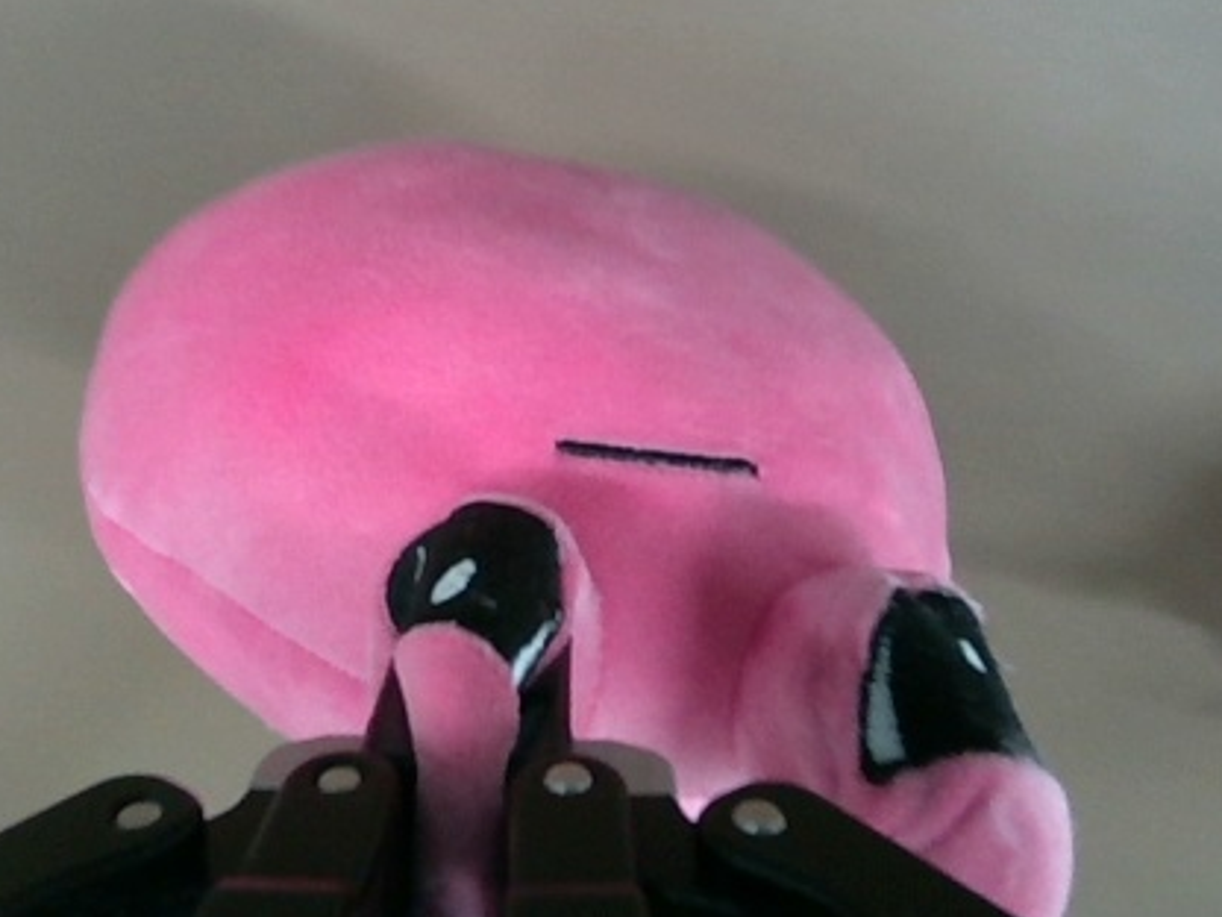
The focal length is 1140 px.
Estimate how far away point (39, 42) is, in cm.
42.7
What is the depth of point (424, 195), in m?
0.210
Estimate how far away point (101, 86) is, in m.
0.433
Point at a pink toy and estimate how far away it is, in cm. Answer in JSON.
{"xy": [442, 412], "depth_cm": 18.9}
